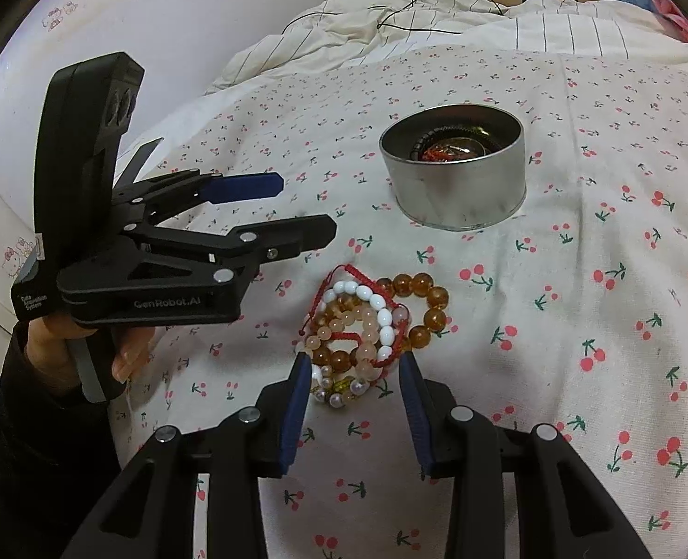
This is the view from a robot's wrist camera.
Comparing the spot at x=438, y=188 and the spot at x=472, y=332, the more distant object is the spot at x=438, y=188.
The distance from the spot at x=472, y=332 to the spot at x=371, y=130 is 25.3 cm.
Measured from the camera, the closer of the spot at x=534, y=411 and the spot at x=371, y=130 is the spot at x=534, y=411.
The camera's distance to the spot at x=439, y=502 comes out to 8.1 cm.
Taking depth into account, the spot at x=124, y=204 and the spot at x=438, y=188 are 17.6 cm apart.
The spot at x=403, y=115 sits 28.5 cm from the camera.
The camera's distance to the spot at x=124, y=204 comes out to 11.8 cm.
